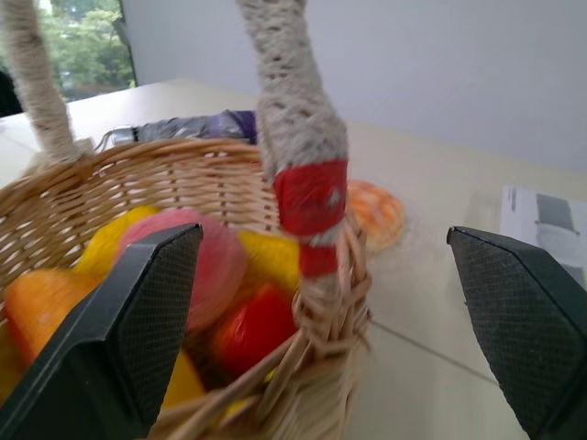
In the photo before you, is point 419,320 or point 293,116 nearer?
point 293,116

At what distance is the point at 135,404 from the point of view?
6.3 cm

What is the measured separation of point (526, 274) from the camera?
69mm

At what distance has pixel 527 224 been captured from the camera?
0.297m

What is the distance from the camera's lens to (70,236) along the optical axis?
230mm

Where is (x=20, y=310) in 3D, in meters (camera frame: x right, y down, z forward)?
(-0.129, 0.044, 0.172)

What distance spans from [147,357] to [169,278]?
17 mm

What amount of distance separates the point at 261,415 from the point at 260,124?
0.079 m

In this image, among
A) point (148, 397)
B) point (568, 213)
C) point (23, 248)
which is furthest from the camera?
point (568, 213)

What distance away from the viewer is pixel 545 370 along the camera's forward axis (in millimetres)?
63

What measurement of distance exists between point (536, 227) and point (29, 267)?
1.198 feet

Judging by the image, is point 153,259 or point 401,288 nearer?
point 153,259

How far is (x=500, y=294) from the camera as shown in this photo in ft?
0.251

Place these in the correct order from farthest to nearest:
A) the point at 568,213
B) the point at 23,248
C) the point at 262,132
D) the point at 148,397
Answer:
the point at 568,213, the point at 23,248, the point at 262,132, the point at 148,397

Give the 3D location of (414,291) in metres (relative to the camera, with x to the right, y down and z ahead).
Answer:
(0.095, 0.054, 0.274)

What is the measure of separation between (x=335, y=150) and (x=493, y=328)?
0.179 ft

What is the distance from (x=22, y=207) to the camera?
8.03 inches

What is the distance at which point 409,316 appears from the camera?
25.3 cm

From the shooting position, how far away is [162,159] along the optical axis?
252mm

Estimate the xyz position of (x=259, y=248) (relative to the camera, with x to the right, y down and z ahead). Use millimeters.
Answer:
(-19, 19, 235)

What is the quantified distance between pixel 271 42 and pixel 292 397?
0.326 feet

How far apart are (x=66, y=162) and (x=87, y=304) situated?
18.8 cm

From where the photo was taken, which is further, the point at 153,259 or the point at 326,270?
the point at 326,270
